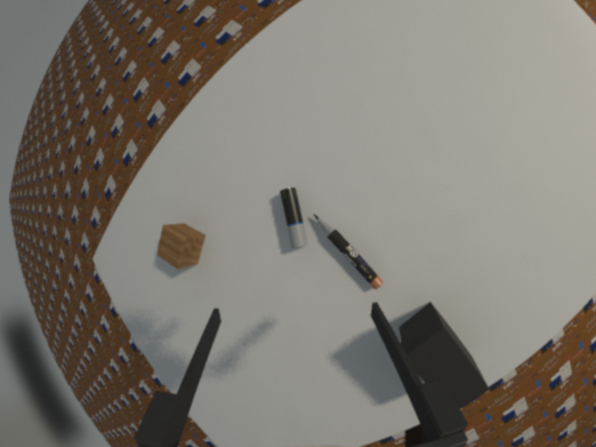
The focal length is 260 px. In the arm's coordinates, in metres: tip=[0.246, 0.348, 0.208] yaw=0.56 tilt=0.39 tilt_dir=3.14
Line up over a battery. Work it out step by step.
Battery: pixel (294, 217)
Going straight down, the gripper lands at: (328, 274)
Gap right in the picture ≈ -0.032 m
Gap up in the picture ≈ 0.065 m
Picture right, in the arm's axes = (cos(yaw), sin(yaw)) = (cos(0.56), sin(0.56)) = (0.847, 0.531)
Picture up, in the arm's axes = (-sin(yaw), cos(yaw)) = (-0.531, 0.847)
Move = gap right · picture right + gap up · picture up = -0.032 · (0.847, 0.531) + 0.065 · (-0.531, 0.847) = (-0.062, 0.038) m
Goal = tip + move = (0.246, 0.348) + (-0.062, 0.038) = (0.184, 0.386) m
Length of the move = √((-0.062)² + 0.038²) = 0.073 m
Lined up before moving (within 0.02 m)? 0.073 ≥ 0.02, so no
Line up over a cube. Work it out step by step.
Cube: pixel (180, 245)
Going straight down, the gripper lands at: (328, 274)
Gap right in the picture ≈ -0.172 m
Gap up in the picture ≈ 0.038 m
Picture right, in the arm's axes = (cos(yaw), sin(yaw)) = (cos(0.56), sin(0.56)) = (0.847, 0.531)
Picture up, in the arm's axes = (-sin(yaw), cos(yaw)) = (-0.531, 0.847)
Move = gap right · picture right + gap up · picture up = -0.172 · (0.847, 0.531) + 0.038 · (-0.531, 0.847) = (-0.166, -0.059) m
Goal = tip + move = (0.246, 0.348) + (-0.166, -0.059) = (0.080, 0.289) m
Length of the move = √((-0.166)² + (-0.059)²) = 0.176 m
Lined up before moving (within 0.02 m)? 0.176 ≥ 0.02, so no
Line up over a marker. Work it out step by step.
Marker: pixel (351, 254)
Going straight down, the gripper lands at: (328, 274)
Gap right in the picture ≈ 0.027 m
Gap up in the picture ≈ 0.026 m
Picture right, in the arm's axes = (cos(yaw), sin(yaw)) = (cos(0.56), sin(0.56)) = (0.847, 0.531)
Picture up, in the arm's axes = (-sin(yaw), cos(yaw)) = (-0.531, 0.847)
Move = gap right · picture right + gap up · picture up = 0.027 · (0.847, 0.531) + 0.026 · (-0.531, 0.847) = (0.009, 0.036) m
Goal = tip + move = (0.246, 0.348) + (0.009, 0.036) = (0.255, 0.384) m
Length of the move = √(0.009² + 0.036²) = 0.037 m
Lined up before moving (within 0.02 m)? 0.037 ≥ 0.02, so no
